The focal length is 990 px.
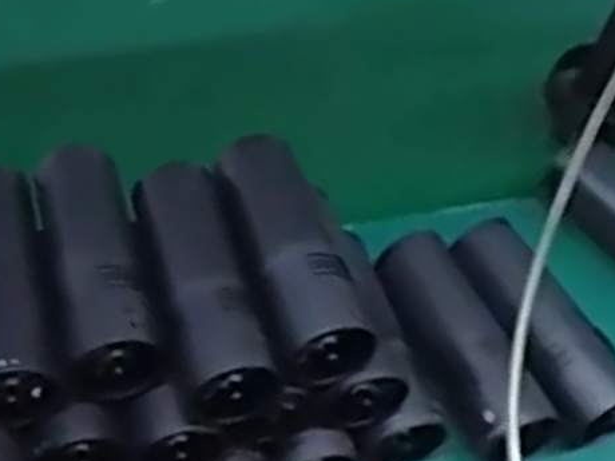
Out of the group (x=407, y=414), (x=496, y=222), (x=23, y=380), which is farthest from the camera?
(x=496, y=222)

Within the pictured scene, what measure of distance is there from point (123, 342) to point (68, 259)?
6.9cm

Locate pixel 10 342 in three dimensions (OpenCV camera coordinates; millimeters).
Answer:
(-160, 61, 519)

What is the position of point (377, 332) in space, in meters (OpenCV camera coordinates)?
(0.039, 0.058, 0.568)

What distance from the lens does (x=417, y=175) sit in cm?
118.9

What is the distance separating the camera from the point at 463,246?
74.4cm

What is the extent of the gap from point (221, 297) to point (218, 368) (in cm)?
4.1

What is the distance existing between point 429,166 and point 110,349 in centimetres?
71.6

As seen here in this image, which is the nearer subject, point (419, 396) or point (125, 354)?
point (125, 354)

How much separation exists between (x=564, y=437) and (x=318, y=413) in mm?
173

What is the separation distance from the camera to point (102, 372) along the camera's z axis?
537 millimetres

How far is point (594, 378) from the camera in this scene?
0.653m

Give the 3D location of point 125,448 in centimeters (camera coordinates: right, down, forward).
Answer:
(-10.6, 12.6, 56.3)

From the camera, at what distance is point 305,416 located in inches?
23.77

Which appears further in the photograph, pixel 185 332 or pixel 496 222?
pixel 496 222

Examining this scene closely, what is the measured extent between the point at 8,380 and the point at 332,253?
0.199 metres

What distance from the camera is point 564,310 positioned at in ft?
2.182

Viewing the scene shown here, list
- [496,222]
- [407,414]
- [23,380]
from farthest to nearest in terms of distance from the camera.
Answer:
1. [496,222]
2. [407,414]
3. [23,380]

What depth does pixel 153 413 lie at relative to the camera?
0.544 meters

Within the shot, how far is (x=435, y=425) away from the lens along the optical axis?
648 mm

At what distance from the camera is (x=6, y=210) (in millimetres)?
598

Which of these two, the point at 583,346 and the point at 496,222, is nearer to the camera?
the point at 583,346

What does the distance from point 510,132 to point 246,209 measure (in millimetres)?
619
